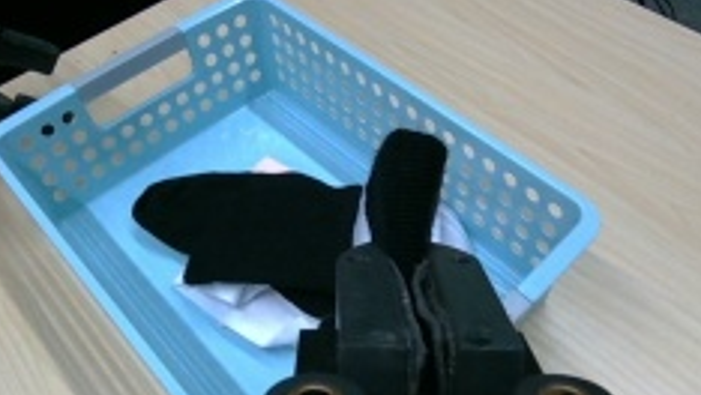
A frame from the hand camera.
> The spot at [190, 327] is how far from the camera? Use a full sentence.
The z-distance from the camera to the spot at [190, 327] is 386 mm.
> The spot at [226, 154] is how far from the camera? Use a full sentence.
The z-distance from the camera to the spot at [226, 154] is 476 mm.
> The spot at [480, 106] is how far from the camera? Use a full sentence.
The z-distance from the camera to the spot at [480, 106] is 493 mm.
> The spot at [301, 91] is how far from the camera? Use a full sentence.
The z-distance from the camera to the spot at [301, 91] is 484 mm.
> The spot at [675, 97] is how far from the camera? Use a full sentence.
The z-distance from the camera to the spot at [675, 97] is 485 mm.
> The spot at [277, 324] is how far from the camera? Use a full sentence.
The z-distance from the camera to the spot at [277, 324] is 364 mm.
